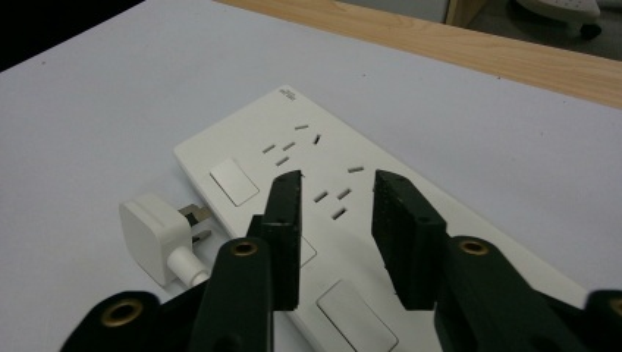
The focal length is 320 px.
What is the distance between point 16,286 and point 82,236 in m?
0.036

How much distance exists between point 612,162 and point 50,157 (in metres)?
0.359

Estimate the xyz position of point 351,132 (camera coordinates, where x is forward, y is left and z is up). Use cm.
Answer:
(17.5, -2.2, 2.4)

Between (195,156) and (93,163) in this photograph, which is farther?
(93,163)

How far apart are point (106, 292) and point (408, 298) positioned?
15.3 centimetres

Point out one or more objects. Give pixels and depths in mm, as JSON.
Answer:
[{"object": "strip", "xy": [294, 147], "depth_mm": 173}, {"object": "plug", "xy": [150, 235], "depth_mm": 138}]

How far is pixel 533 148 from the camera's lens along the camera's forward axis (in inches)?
7.31

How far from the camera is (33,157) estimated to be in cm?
23.2

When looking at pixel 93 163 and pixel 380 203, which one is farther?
pixel 93 163

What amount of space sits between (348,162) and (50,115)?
0.261 m

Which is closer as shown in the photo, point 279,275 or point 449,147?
point 279,275

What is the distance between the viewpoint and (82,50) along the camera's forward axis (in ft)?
1.091

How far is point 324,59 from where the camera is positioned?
0.269 meters

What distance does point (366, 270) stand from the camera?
126mm

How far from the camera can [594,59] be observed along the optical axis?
0.863ft

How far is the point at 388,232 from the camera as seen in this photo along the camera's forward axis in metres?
0.090

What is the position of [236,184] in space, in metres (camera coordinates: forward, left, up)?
(0.160, 0.037, -0.004)

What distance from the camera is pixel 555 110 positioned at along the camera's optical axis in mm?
202
